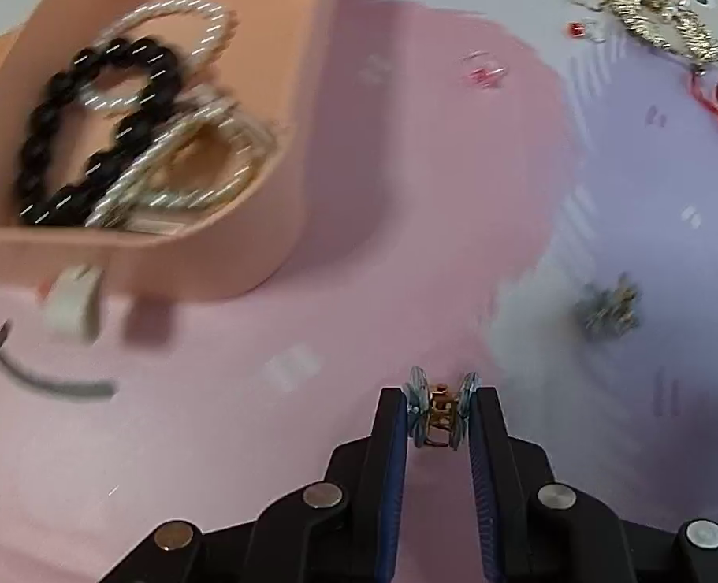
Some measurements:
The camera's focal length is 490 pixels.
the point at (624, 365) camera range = 0.15 m
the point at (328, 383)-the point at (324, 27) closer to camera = the point at (328, 383)
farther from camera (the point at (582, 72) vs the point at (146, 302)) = the point at (582, 72)
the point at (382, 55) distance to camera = 0.19 m
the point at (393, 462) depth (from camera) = 0.09 m
